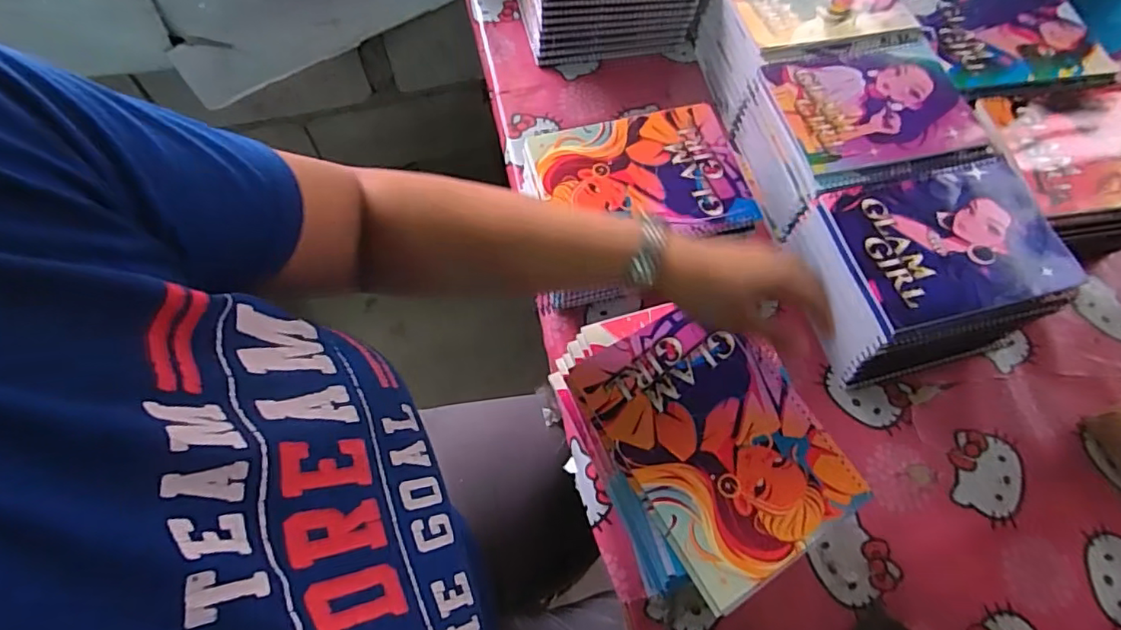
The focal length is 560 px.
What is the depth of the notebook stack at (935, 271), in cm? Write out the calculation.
Edge pixels: (822, 344), (1077, 259)
Physical size ≈ 27.2 cm
Size in the image = √((1077 − 822)² + (344 − 259)²) = 269 px
Distance from the camera = focal length × physical size ÷ size in the image = 560 × 27.2 ÷ 269 = 56.6 cm
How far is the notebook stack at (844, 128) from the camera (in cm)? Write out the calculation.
Edge pixels: (743, 167), (950, 78)
Physical size ≈ 25.2 cm
Size in the image = √((950 − 743)² + (167 − 78)²) = 225 px
Distance from the camera = focal length × physical size ÷ size in the image = 560 × 25.2 ÷ 225 = 62.7 cm
